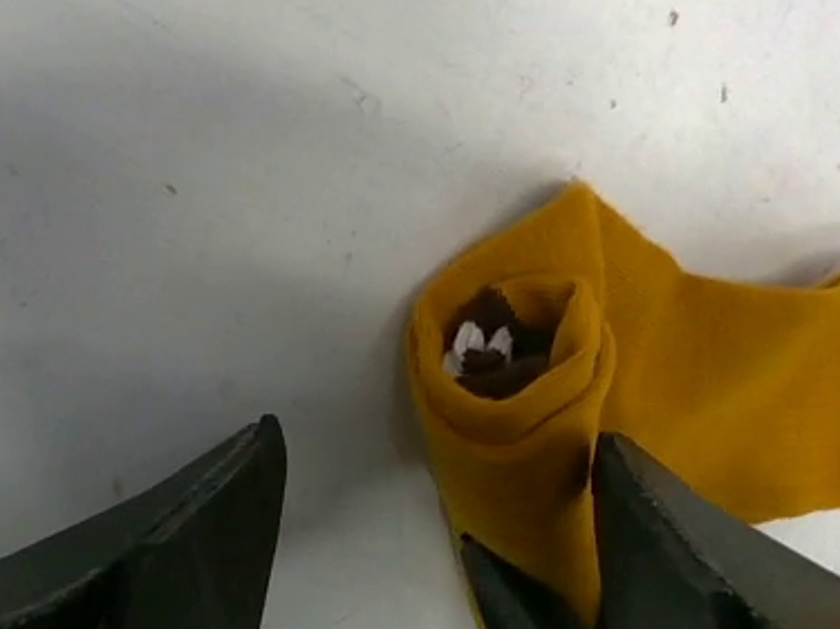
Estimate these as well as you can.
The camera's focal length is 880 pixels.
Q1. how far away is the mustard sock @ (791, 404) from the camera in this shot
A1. 0.242m

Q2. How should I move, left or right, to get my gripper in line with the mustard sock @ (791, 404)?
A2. right

